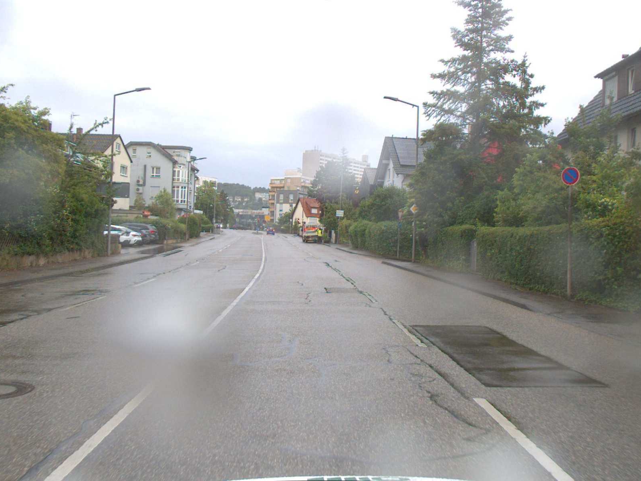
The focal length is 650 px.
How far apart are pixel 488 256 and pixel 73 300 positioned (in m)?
13.8

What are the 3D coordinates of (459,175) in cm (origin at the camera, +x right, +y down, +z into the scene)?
(678, -301, 3148)

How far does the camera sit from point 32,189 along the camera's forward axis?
2129cm

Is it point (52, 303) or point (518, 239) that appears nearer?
point (52, 303)

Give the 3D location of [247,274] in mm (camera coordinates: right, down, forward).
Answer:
(-2733, 1207, 24216)

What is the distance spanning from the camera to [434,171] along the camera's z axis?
30211 millimetres

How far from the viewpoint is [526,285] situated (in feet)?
62.8

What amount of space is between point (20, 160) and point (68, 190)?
6.13m

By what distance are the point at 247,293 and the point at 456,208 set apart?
15455mm

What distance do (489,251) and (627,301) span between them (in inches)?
340

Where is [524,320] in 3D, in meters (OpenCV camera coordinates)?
(3.79, 1.42, 11.99)

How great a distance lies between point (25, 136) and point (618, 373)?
1959cm

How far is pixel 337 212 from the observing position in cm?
7131

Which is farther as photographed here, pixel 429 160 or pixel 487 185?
pixel 429 160

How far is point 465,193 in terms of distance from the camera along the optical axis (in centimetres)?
3109

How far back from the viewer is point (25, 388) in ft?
21.5

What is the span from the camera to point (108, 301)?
47.9 feet

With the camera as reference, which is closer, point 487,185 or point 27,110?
point 27,110

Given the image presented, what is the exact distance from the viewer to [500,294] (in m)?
16.5

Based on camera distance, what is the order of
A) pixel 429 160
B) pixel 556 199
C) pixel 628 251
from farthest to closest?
1. pixel 429 160
2. pixel 556 199
3. pixel 628 251

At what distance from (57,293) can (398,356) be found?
35.7ft

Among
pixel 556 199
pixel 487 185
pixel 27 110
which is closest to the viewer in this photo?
pixel 556 199

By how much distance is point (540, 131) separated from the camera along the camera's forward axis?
33637 millimetres
